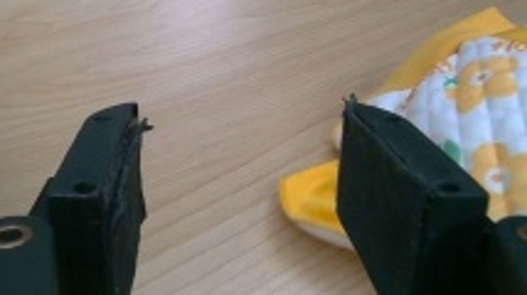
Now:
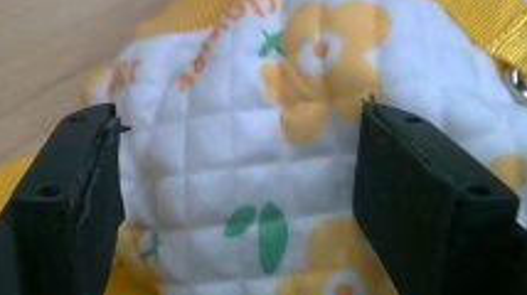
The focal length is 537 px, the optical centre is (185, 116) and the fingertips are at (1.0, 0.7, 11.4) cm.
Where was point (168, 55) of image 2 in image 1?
[393, 100]
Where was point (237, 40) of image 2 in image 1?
[431, 83]
